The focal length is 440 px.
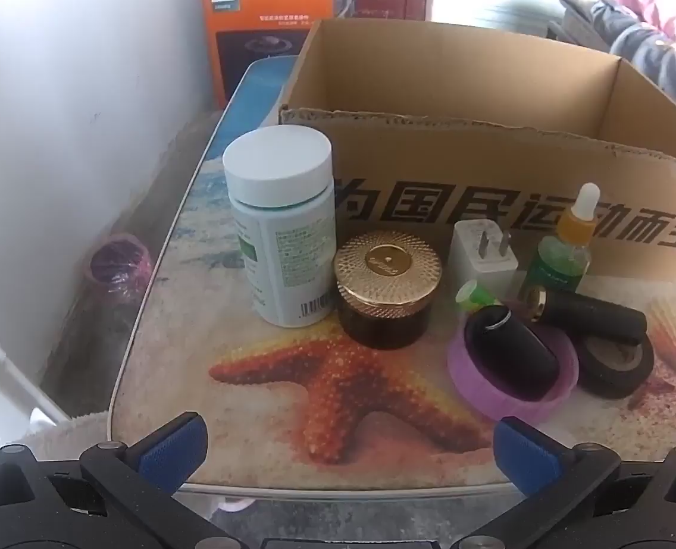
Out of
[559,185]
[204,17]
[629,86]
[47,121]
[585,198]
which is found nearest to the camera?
[585,198]

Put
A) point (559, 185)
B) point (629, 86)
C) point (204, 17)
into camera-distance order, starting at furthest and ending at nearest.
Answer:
point (204, 17) → point (629, 86) → point (559, 185)

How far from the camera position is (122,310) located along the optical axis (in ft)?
2.861

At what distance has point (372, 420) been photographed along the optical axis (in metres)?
0.222

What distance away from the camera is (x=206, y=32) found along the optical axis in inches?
53.24

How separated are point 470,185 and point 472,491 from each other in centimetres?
16.6

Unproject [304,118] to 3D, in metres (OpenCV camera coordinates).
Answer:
(-0.017, -0.081, 0.223)

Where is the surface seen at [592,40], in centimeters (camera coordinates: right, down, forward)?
(61.5, -59.5, 86.1)

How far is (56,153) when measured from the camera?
77.4 cm

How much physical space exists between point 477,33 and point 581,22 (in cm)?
90.0

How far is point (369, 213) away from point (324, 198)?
0.216 ft

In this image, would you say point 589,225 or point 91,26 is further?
point 91,26

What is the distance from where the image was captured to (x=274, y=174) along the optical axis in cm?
19.2

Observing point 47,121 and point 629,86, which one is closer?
point 629,86

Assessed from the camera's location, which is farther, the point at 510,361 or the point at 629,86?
the point at 629,86

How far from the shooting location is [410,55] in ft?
1.250

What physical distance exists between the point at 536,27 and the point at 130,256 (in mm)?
1968

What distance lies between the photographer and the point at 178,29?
1.189 meters

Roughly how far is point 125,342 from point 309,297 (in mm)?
719

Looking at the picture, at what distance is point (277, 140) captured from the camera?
21.1 cm

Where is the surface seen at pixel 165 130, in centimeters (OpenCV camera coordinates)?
(-51.9, -44.2, 123.4)

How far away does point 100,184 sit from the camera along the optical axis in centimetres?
95.1

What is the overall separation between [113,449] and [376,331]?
16.9 cm
